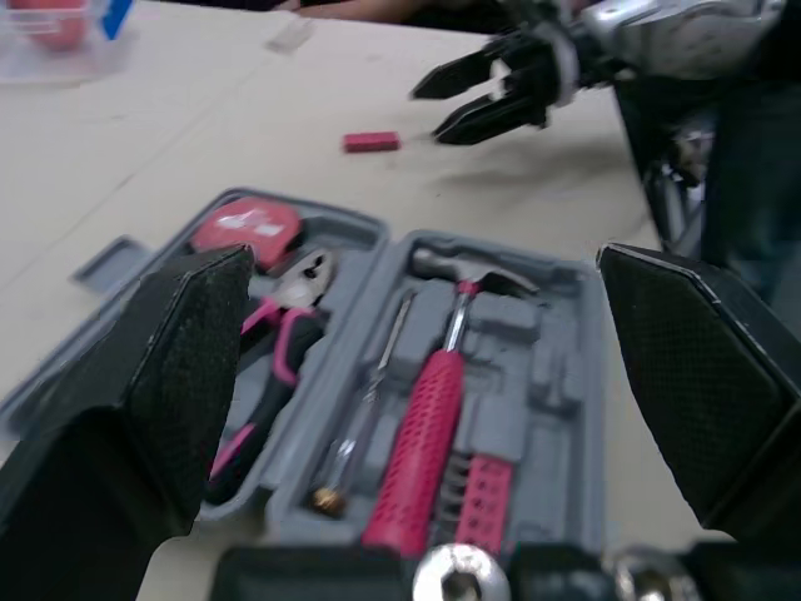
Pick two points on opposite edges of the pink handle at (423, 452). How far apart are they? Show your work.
Physical size ≈ 2.2 cm
Edge pixels: (396, 443), (445, 460)
Apparent size = √((445 − 396)² + (460 − 443)²) = 52 px
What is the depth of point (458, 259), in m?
0.29
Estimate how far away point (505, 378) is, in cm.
24.4
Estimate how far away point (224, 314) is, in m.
0.08
